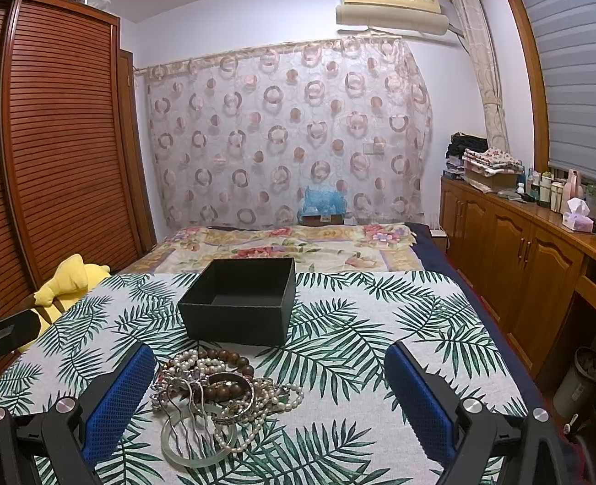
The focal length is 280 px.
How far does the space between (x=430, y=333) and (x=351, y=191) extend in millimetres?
1950

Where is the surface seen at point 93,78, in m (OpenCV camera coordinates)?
(-0.953, -0.838, 0.924)

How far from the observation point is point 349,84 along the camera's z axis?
1.904 m

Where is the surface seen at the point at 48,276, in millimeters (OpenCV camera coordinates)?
(-933, 104, 749)

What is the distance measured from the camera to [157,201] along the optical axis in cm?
231.8

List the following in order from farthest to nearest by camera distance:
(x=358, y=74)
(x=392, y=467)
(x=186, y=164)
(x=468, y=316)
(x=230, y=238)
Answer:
(x=186, y=164), (x=358, y=74), (x=230, y=238), (x=468, y=316), (x=392, y=467)

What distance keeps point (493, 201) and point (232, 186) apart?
1898 mm

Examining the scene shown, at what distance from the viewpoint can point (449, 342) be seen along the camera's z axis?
0.964 ft

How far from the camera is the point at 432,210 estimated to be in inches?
85.16

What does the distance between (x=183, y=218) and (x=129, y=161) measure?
1.095 metres

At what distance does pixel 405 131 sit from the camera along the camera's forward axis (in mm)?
1956

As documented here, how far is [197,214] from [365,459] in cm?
238.7

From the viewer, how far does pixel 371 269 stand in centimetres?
111.3

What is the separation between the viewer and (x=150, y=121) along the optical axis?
2.064 metres

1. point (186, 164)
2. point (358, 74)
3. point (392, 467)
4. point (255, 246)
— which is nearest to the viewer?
point (392, 467)

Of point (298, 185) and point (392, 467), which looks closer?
point (392, 467)

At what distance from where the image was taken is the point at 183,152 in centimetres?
214.8

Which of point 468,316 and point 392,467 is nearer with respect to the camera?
point 392,467

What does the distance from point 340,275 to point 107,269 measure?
909 millimetres

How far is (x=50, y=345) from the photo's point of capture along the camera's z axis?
296mm

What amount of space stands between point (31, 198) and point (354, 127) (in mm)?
2061

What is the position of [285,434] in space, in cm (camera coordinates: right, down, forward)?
(-0.7, 16.6, 20.5)

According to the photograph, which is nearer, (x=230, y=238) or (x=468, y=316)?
(x=468, y=316)
